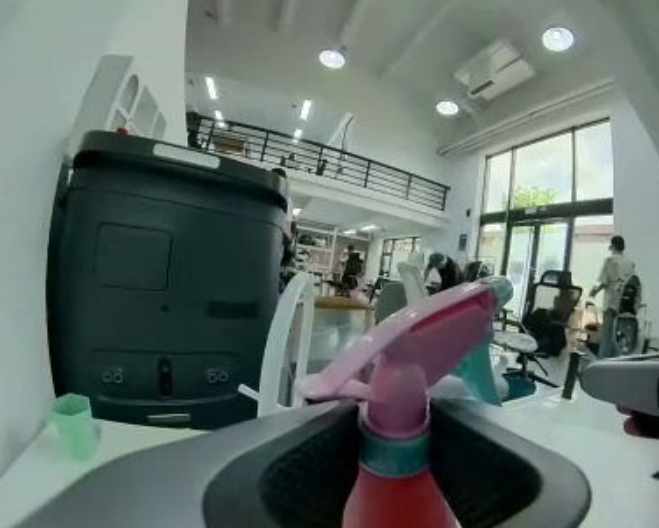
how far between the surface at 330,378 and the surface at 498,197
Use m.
That's roughly 6.78 m.
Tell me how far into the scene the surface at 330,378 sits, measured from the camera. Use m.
Approximately 0.08 m.
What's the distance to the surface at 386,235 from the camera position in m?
It's 7.04 m away.
